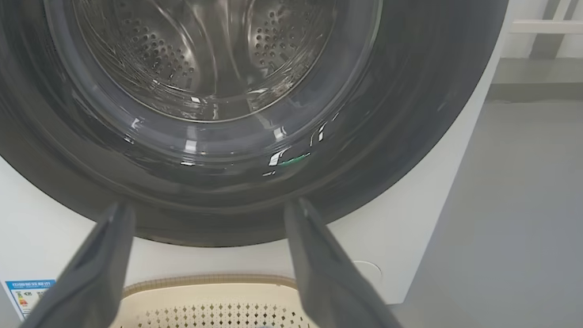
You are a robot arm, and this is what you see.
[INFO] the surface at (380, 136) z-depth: 40.9 centimeters
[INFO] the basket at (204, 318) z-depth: 53.0 centimeters
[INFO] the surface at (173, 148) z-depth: 41.3 centimeters
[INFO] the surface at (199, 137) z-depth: 43.5 centimeters
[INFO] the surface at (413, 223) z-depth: 55.0 centimeters
